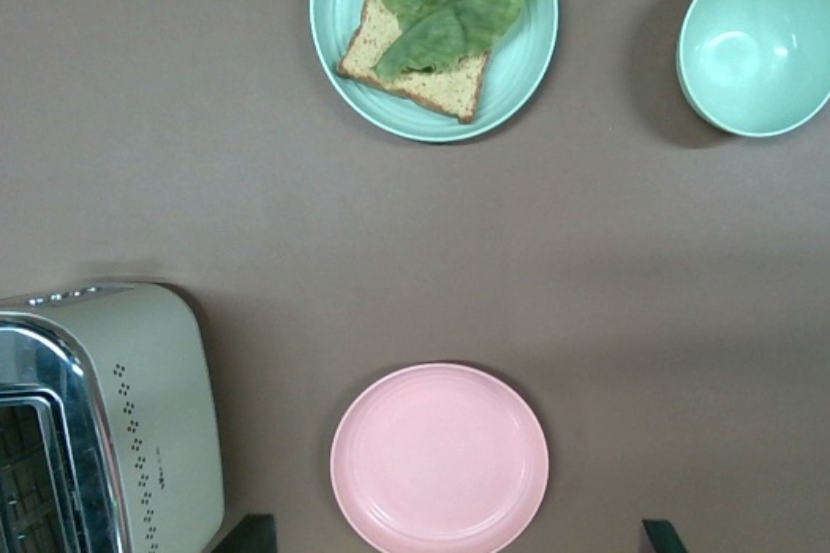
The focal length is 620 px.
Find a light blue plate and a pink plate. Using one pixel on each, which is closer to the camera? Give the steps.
Light blue plate: pixel (522, 54), depth ≈ 50.8 cm
Pink plate: pixel (438, 449), depth ≈ 57.5 cm
Compare the depths: 50.8 < 57.5
Closer to the camera: light blue plate
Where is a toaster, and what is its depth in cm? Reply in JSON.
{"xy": [105, 471], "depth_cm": 38.5}
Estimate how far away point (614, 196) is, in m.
0.54
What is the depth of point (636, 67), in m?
0.52
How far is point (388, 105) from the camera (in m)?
0.51
